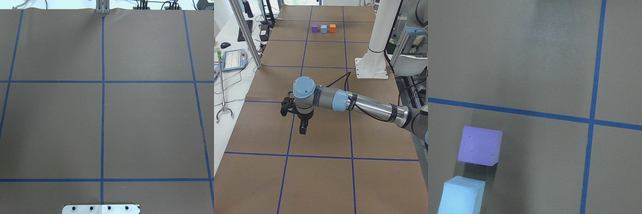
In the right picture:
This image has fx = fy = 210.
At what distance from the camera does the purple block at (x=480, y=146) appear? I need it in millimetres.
350 mm

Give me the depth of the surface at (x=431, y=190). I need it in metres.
0.397 m

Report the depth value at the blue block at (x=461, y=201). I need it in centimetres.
33.5 cm

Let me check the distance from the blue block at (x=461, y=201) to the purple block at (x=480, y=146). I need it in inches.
3.7 in

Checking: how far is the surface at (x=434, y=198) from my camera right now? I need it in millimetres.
395 mm

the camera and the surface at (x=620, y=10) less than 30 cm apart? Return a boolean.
False

